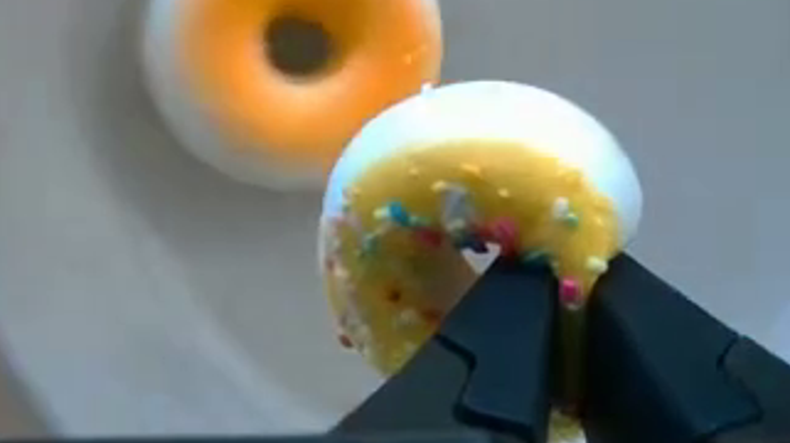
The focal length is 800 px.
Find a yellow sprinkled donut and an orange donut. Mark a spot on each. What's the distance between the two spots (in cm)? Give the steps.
Yellow sprinkled donut: at (483, 168), depth: about 9.2 cm
Orange donut: at (291, 15), depth: about 13.8 cm
Difference in the image plane: about 4.2 cm
Depth difference = 13.8 - 9.2 = 4.6 cm
Distance = sqrt(difference in the image plane^2 + depth difference^2) = sqrt(4.2^2 + 4.6^2) = 6.2 cm
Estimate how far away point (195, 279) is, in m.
0.14
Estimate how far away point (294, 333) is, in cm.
14.9
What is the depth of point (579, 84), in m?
0.17
